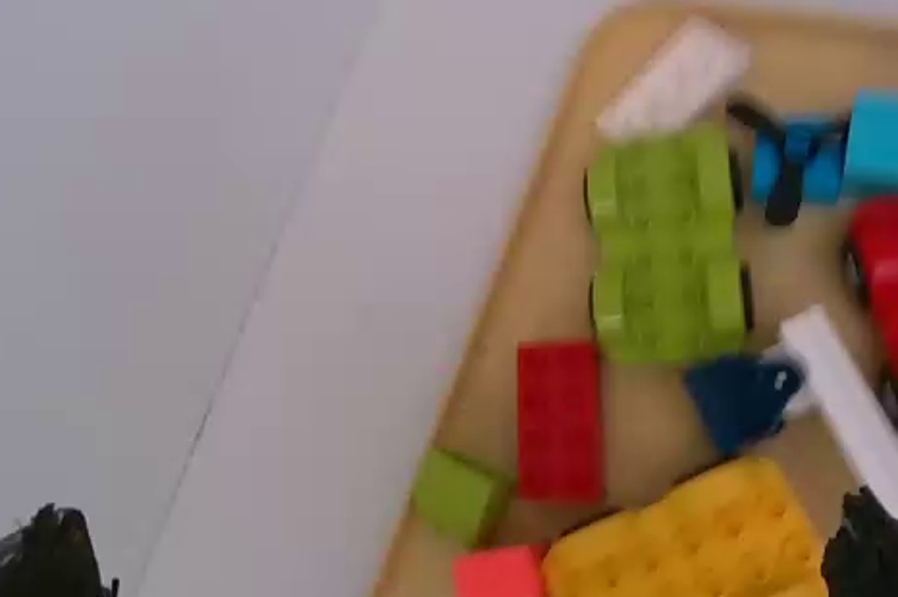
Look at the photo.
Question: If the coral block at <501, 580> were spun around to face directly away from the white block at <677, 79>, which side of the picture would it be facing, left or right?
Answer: left

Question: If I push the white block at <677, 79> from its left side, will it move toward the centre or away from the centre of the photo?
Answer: away from the centre

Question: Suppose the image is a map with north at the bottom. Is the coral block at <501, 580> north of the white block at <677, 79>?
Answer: yes

